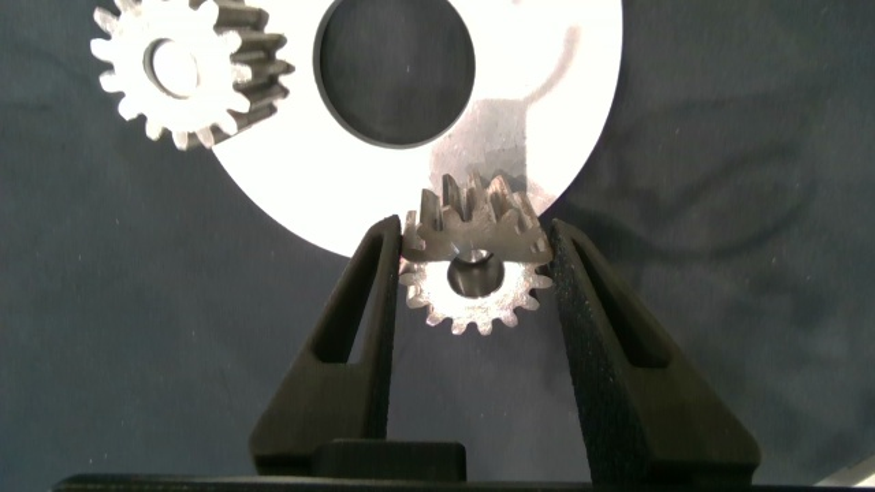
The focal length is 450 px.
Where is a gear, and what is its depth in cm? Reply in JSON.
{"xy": [475, 252], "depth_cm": 11.9}
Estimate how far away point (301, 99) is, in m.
0.14
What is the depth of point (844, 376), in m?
0.19
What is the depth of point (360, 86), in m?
0.15
